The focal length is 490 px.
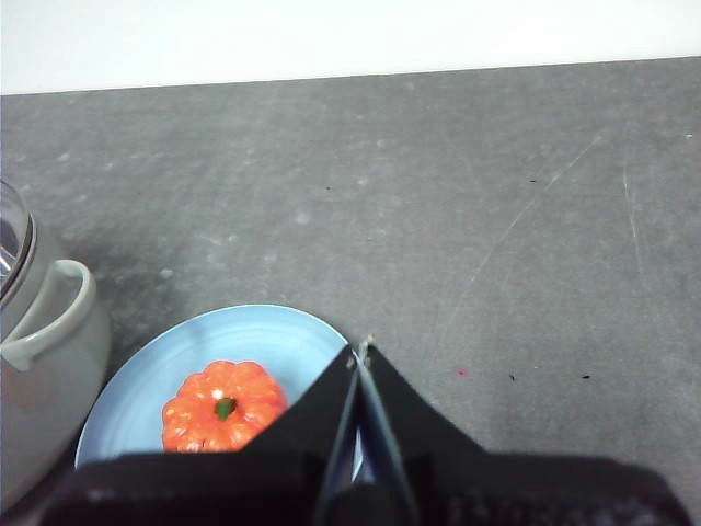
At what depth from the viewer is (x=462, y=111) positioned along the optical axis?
0.64 meters

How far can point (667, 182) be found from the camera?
50.8 centimetres

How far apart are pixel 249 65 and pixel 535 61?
1.379 feet

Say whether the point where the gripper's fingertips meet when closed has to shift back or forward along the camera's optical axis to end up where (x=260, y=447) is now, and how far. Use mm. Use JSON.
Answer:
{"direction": "back", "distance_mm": 55}

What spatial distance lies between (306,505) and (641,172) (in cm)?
56.7

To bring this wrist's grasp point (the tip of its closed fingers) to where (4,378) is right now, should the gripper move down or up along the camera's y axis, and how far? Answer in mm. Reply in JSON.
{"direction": "down", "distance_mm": 39}

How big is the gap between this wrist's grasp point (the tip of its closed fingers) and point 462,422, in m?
0.24

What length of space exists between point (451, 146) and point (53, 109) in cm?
59.6

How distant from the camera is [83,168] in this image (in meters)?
0.62

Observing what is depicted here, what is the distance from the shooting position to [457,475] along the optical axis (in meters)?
0.05

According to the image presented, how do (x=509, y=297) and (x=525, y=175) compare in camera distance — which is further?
(x=525, y=175)

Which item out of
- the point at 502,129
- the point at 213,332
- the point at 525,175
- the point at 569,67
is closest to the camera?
the point at 213,332

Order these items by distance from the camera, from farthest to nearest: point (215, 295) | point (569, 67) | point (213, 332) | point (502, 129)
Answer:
point (569, 67), point (502, 129), point (215, 295), point (213, 332)

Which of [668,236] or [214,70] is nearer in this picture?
[668,236]

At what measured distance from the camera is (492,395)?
14.10 inches

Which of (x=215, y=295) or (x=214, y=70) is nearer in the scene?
(x=215, y=295)

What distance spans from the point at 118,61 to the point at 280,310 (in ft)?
1.88

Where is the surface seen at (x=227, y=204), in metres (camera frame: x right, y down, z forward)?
(-0.145, -0.063, 0.543)

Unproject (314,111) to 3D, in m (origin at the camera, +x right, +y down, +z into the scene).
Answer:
(-0.061, -0.206, 0.676)

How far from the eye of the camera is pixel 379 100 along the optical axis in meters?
0.69

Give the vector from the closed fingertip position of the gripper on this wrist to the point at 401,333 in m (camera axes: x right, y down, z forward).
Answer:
(0.035, 0.033, 0.269)

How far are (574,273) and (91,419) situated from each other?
39.5 centimetres

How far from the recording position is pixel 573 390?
35.5cm

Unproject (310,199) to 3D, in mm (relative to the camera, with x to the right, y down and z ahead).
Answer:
(-53, -67, 538)

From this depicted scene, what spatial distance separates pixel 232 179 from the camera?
22.70 inches

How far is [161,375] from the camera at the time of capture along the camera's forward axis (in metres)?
0.38

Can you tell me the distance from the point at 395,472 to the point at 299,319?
321 millimetres
